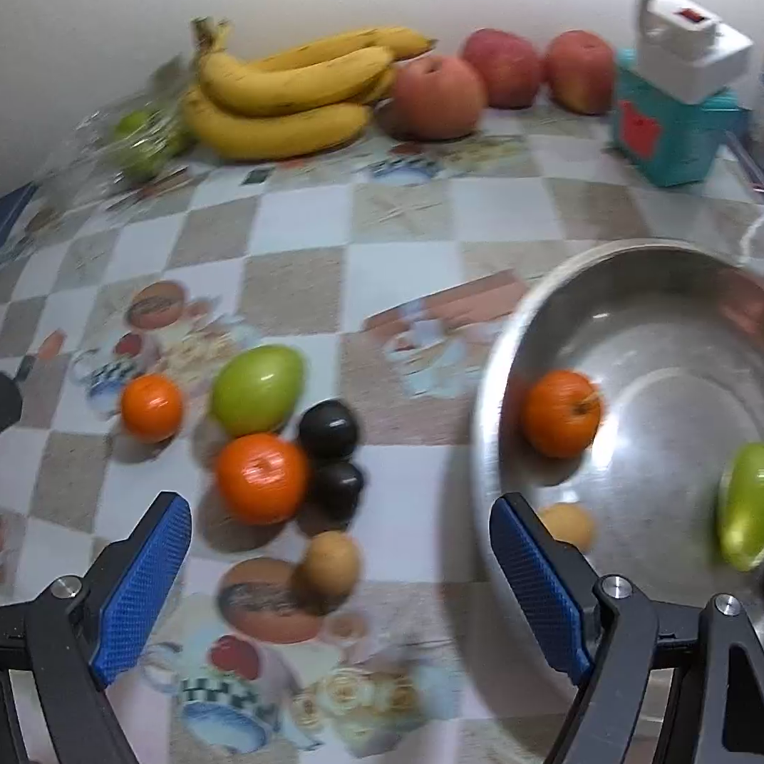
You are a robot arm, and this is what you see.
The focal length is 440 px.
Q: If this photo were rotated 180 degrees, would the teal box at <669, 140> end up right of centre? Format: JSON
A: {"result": "no"}
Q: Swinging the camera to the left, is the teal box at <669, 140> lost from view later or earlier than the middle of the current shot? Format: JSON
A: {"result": "earlier"}
